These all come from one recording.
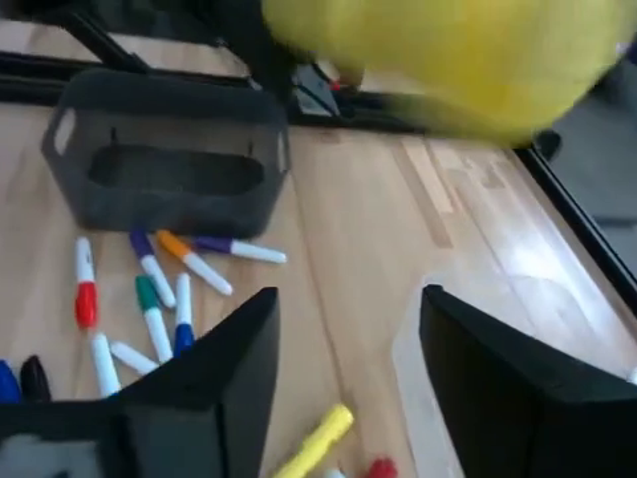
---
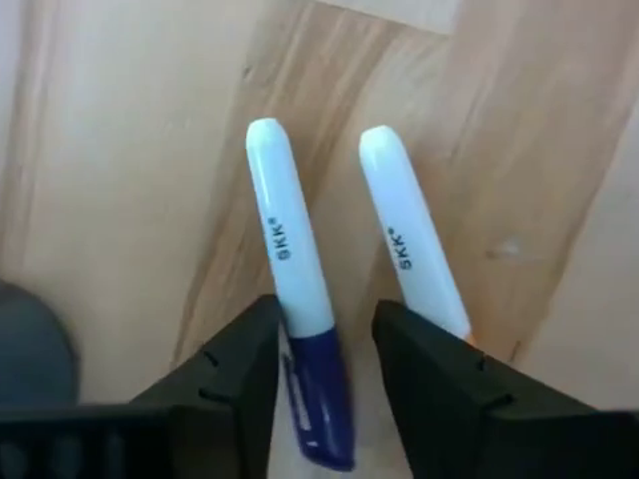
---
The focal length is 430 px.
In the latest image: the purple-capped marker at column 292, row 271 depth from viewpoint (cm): 10
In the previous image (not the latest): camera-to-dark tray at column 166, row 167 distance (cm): 45
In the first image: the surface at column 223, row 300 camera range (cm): 36
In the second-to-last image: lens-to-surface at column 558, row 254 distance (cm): 50
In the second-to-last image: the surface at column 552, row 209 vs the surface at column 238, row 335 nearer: surface at column 238, row 335
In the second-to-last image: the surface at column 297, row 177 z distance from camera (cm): 49
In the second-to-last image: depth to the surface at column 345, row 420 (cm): 31
